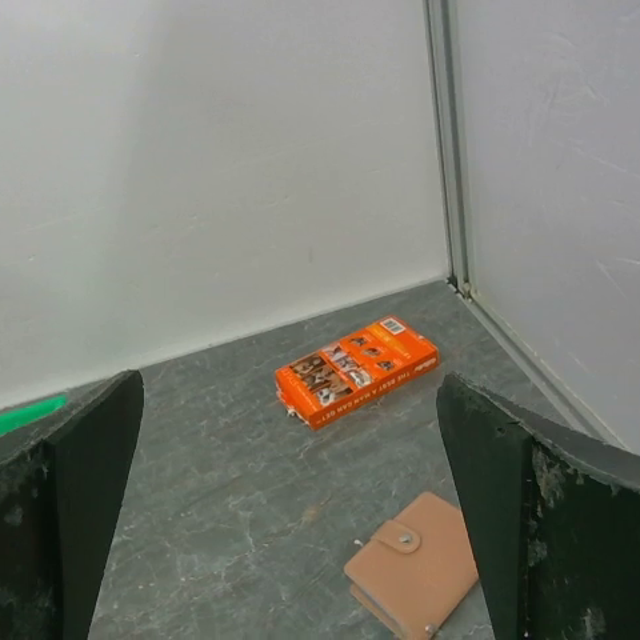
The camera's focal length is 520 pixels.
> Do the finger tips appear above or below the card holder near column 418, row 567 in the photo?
Above.
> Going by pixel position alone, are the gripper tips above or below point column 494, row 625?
Above.
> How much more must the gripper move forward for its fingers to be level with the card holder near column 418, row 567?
~0.027 meters.
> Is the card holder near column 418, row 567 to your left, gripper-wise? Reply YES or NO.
NO.
